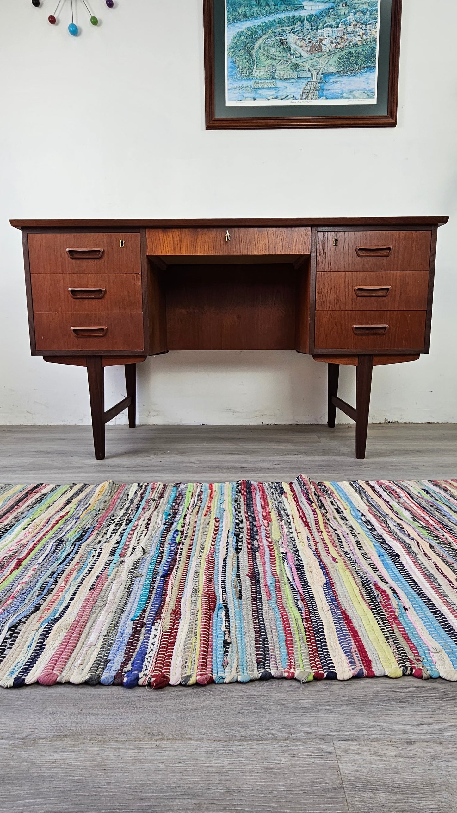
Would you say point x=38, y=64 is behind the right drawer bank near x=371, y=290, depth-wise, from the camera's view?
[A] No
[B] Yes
[B]
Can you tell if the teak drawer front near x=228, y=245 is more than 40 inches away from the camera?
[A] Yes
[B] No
[A]
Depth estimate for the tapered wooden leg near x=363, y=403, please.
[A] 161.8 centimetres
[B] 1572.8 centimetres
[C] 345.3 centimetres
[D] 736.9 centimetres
[A]
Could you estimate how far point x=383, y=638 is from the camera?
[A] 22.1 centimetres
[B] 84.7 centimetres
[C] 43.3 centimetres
[B]
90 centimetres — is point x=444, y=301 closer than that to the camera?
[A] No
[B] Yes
[A]
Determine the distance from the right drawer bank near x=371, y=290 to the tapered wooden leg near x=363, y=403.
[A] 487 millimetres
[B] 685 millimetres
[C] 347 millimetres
[C]
